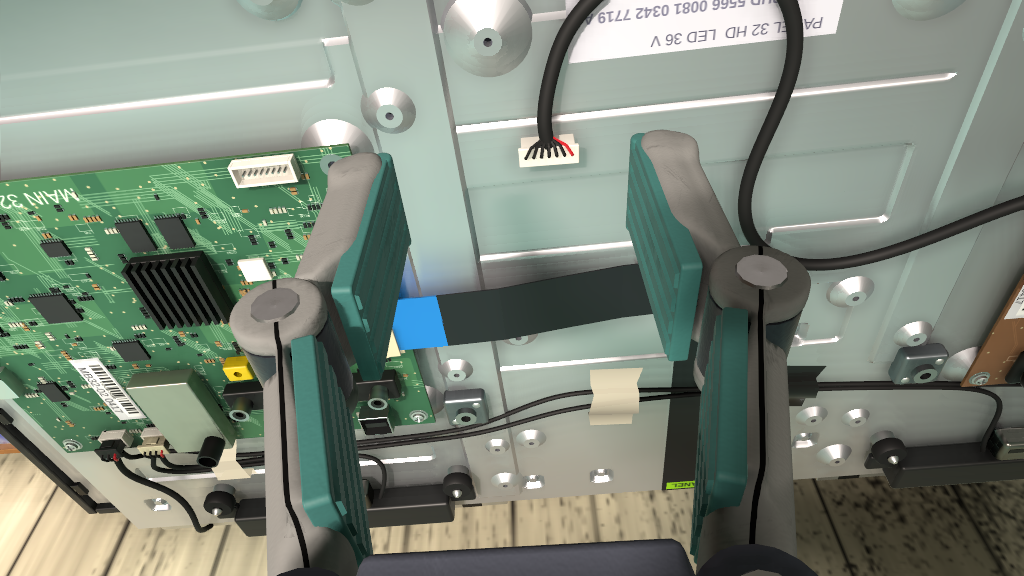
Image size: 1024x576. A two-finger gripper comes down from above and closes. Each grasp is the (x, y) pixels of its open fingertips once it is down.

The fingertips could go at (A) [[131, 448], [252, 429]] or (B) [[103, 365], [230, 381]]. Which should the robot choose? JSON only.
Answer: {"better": "A", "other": "blocked"}

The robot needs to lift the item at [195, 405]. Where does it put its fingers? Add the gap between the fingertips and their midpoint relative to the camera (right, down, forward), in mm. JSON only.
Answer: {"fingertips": [[105, 394], [260, 440]], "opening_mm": 69, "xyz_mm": [-151, 60, 298]}

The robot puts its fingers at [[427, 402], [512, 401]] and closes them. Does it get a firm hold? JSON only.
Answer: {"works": false, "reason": "blocked"}

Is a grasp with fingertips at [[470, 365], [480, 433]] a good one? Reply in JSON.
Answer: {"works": true}

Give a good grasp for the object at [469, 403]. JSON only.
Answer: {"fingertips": [[462, 374], [476, 426]]}

